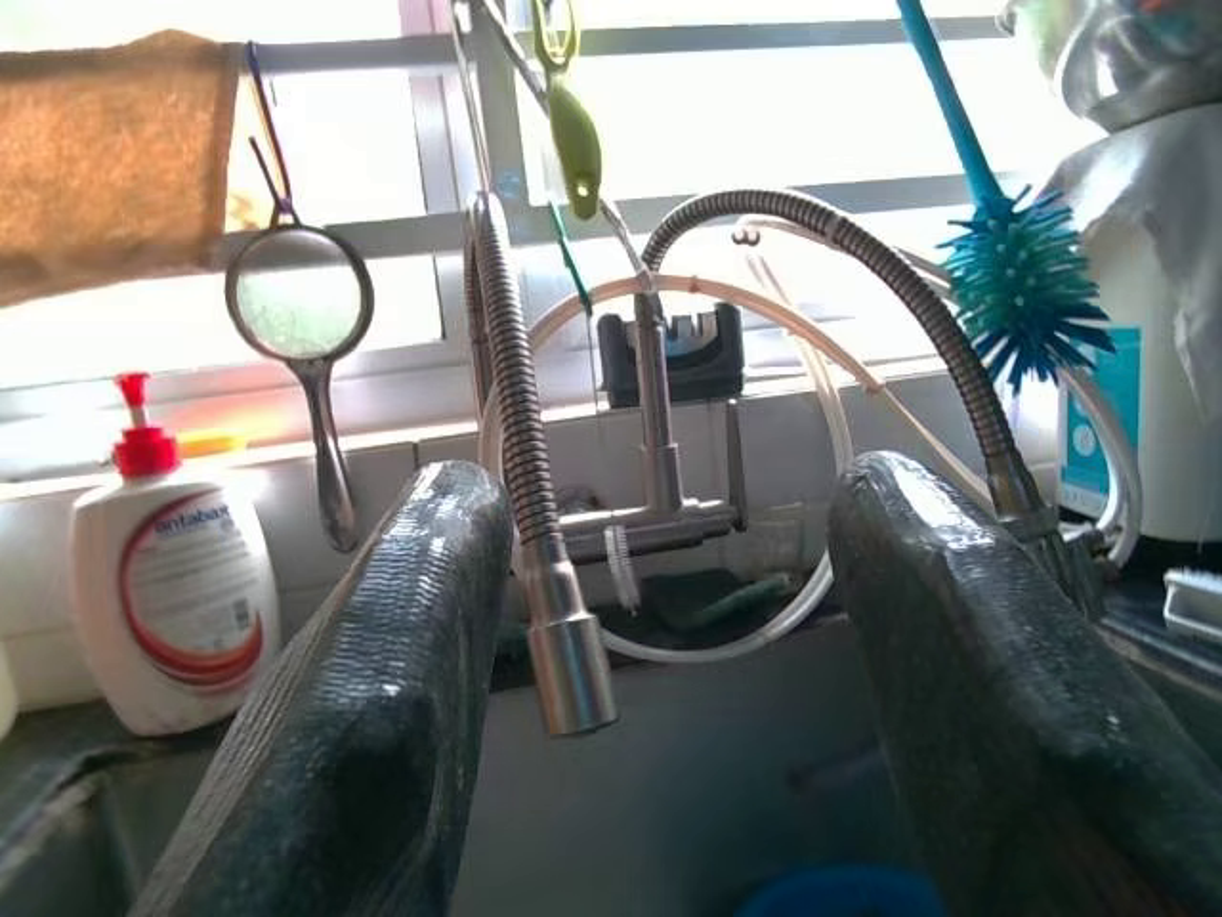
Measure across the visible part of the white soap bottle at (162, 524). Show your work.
Physical size ≈ 18.7 cm
Edge pixels: (141, 374), (192, 730)
Size in the image = √((192 - 141)² + (730 - 374)²) = 360 px
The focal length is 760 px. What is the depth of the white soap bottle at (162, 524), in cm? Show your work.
Distance from the camera = focal length × physical size / size in the image = 760 × 18.7 / 360 = 39.5 cm
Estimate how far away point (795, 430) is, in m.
0.497
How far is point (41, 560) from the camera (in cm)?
42.0
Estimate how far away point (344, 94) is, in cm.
47.6
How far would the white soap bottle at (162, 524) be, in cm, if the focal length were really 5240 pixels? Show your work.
Distance from the camera = focal length × physical size / size in the image = 5240 × 18.7 / 360 = 272.2 cm
